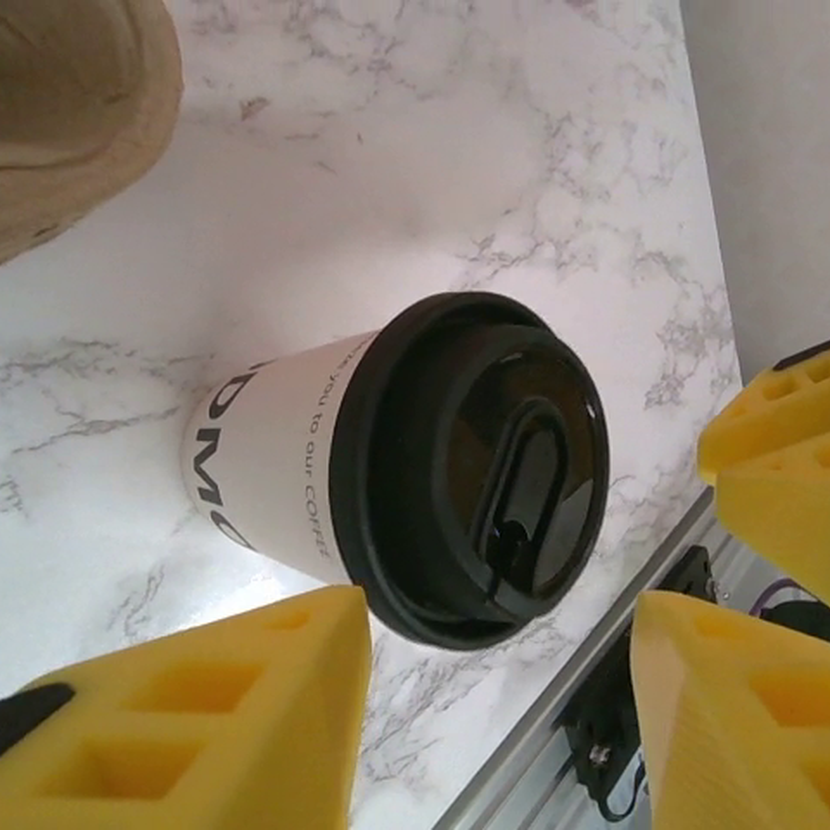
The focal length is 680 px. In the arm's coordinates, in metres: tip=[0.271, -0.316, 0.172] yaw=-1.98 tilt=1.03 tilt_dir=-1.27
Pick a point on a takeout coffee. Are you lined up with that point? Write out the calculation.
Takeout coffee: pixel (400, 467)
Where the gripper would land if lowered vertically: (74, 536)
Gap right in the picture ≈ 0.021 m
Gap up in the picture ≈ 0.021 m
Picture right, in the arm's axes = (cos(yaw), sin(yaw)) = (cos(-1.98), sin(-1.98)) = (-0.398, -0.917)
Picture up, in the arm's axes = (-sin(yaw), cos(yaw)) = (0.917, -0.398)
Move = gap right × picture right + gap up × picture up = 0.021 × (-0.398, -0.917) + 0.021 × (0.917, -0.398) = (0.011, -0.028) m
Goal = tip + move = (0.271, -0.316) + (0.011, -0.028) = (0.282, -0.344) m
Distance to move = √(0.011² + (-0.028)²) = 0.030 m
Lined up (within 0.02 m)? 0.030 ≥ 0.02, so no
